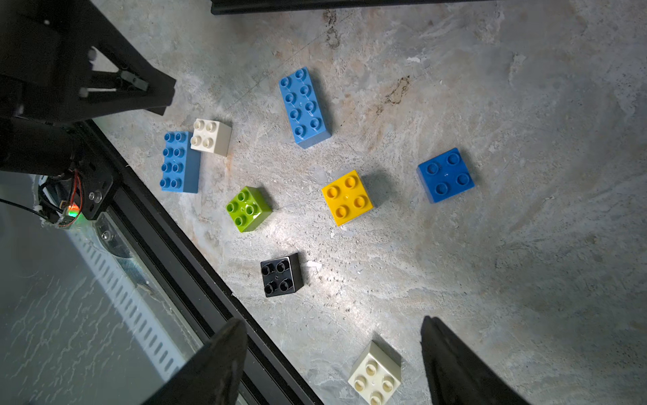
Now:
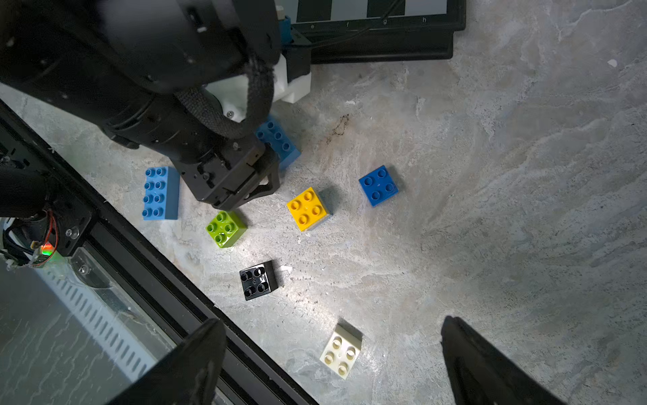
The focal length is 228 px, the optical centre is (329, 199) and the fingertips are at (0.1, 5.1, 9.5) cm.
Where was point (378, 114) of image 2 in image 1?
[452, 76]
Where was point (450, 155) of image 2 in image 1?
[556, 140]
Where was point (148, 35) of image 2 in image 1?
out of view
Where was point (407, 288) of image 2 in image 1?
[469, 313]
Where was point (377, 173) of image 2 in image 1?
[447, 158]
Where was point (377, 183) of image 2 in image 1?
[444, 172]
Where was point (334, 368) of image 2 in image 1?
[365, 396]
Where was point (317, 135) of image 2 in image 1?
[365, 102]
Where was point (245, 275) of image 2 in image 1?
[267, 268]
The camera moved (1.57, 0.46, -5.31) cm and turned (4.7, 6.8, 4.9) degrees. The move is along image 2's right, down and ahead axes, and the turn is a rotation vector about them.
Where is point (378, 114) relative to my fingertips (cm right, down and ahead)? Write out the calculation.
Same point in image 1: (452, 76)
Lens distortion: small
Corrected for the turn = (452, 76) rotated by (-4.7, -6.8, -4.9) degrees = (406, 97)
Parallax in x = 406 - 378 = 28 px
Pixels from centre = 406 - 329 = 77 px
Depth = (focal length * move right - pixels from centre * move ahead) / parallax = (228 * 1.57 - 77 * (-5.31)) / 28 = (357.96 - (-408.87)) / 28 = 766.83 / 28 = 27.4 cm
Right of the camera ~ 5.9 cm
Down from the camera ~ -9.6 cm
From the fingertips = (right, down, depth) - fingertips = (5.9, -9.6, 27.4) - (0.1, 5.1, 9.5) = (5.8, -14.7, 17.9) cm
Between the fingers? no
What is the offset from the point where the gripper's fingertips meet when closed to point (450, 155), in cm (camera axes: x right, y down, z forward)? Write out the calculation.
Same point in image 1: (556, 140)
Lens distortion: small
Corrected for the turn = (556, 140) rotated by (-4.7, -6.8, -4.9) degrees = (500, 149)
Parallax in x = 500 - 450 = 50 px
Pixels from centre = 500 - 329 = 171 px
Depth = (focal length * move right - pixels from centre * move ahead) / parallax = (228 * 1.57 - 171 * (-5.31)) / 50 = (357.96 - (-908.01)) / 50 = 1265.97 / 50 = 25.3 cm
Right of the camera ~ 13.3 cm
Down from the camera ~ -4.6 cm
From the fingertips = (right, down, depth) - fingertips = (13.3, -4.6, 25.3) - (0.1, 5.1, 9.5) = (13.2, -9.7, 15.8) cm
Between the fingers? no
